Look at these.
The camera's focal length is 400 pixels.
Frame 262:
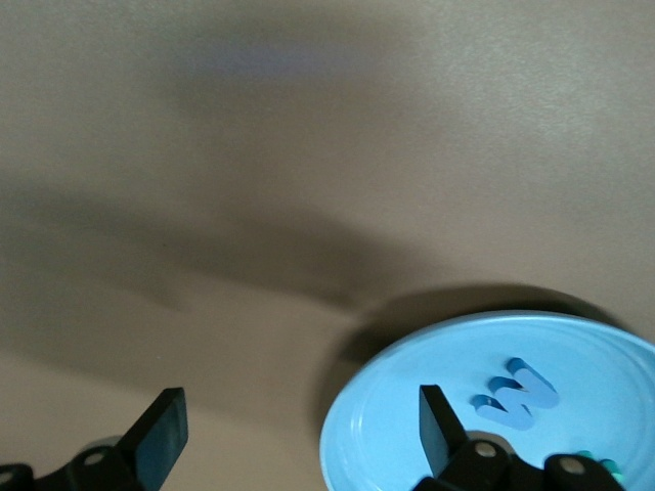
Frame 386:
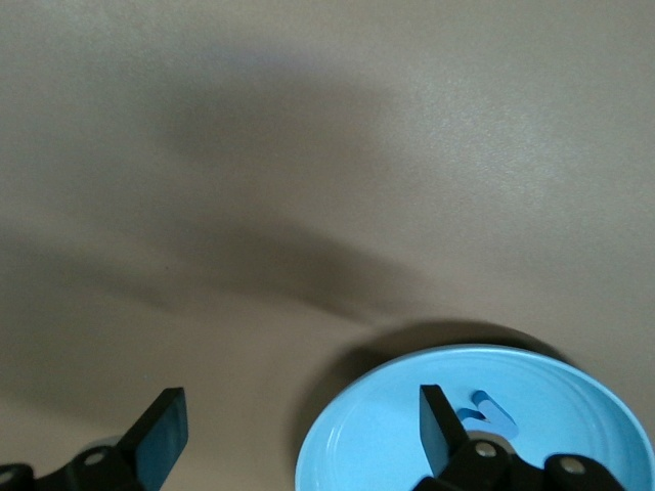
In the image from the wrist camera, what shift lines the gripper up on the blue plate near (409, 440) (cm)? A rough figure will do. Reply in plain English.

6 centimetres right and 7 centimetres down should do it.

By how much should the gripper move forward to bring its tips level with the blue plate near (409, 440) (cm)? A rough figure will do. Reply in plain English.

Still 7 centimetres.

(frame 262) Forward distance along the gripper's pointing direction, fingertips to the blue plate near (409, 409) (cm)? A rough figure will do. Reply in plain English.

Something like 6 centimetres.

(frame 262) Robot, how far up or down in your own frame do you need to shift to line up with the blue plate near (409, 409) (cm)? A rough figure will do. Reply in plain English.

Nudge it 4 centimetres down.

